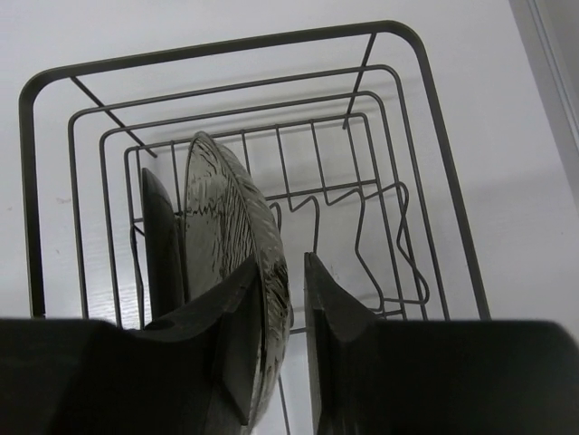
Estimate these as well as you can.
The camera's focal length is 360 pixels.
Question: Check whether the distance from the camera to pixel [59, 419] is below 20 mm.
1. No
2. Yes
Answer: 1

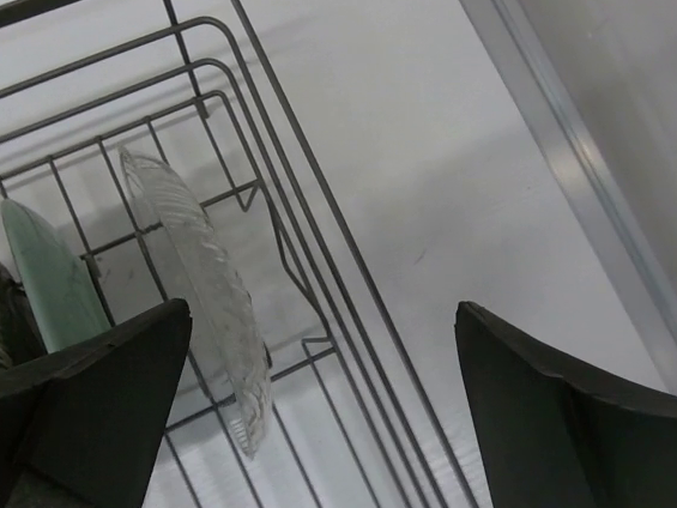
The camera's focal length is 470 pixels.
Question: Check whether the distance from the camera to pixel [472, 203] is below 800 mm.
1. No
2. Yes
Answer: 2

